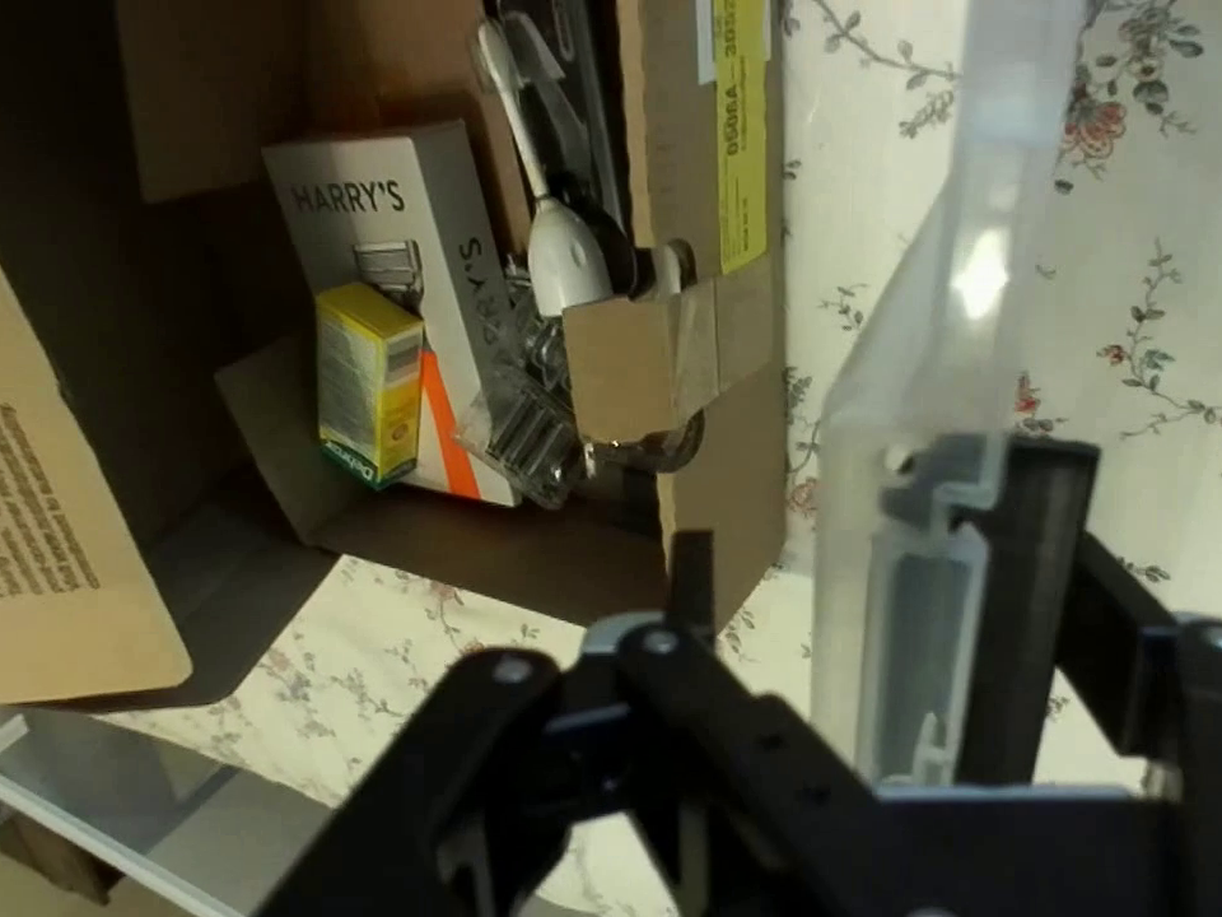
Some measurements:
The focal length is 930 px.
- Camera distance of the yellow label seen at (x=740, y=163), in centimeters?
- Somewhere near 36 centimeters.
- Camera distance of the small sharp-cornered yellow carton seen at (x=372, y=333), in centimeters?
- Somewhere near 45 centimeters.
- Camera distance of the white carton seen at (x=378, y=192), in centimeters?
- Somewhere near 44 centimeters.
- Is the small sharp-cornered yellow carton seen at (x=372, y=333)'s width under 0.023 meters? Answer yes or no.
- No
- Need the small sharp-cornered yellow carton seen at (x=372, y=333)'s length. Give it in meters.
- 0.11 meters end to end.
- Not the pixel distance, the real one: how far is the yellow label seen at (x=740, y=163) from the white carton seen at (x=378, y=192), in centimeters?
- About 19 centimeters apart.
